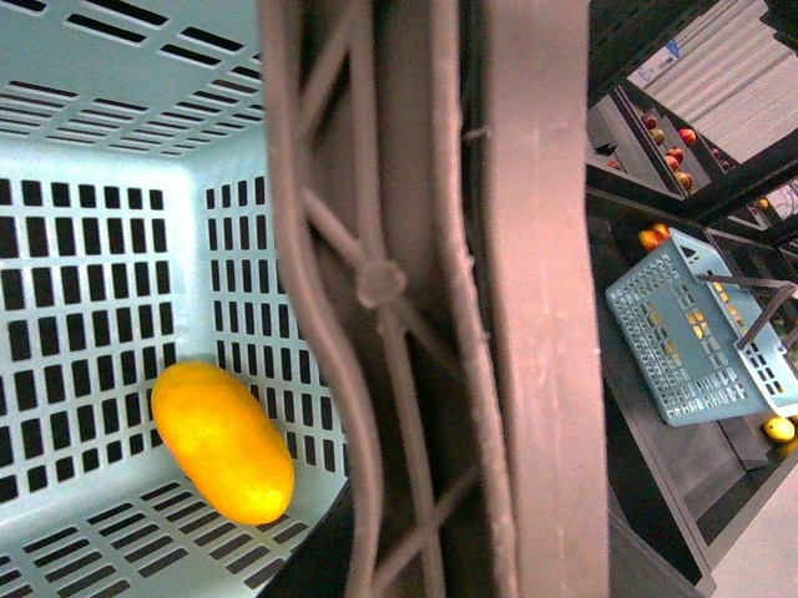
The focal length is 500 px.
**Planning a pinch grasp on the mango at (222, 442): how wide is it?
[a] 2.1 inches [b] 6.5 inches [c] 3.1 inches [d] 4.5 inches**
[a]

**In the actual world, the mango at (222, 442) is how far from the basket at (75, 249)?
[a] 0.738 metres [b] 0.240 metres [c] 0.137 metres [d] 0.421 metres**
[c]

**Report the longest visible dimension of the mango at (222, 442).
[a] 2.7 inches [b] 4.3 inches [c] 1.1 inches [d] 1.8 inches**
[b]

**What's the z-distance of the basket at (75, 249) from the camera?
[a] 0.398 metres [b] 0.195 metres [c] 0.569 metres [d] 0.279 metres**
[d]

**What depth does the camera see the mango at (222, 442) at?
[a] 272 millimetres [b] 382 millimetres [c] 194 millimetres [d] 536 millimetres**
[a]

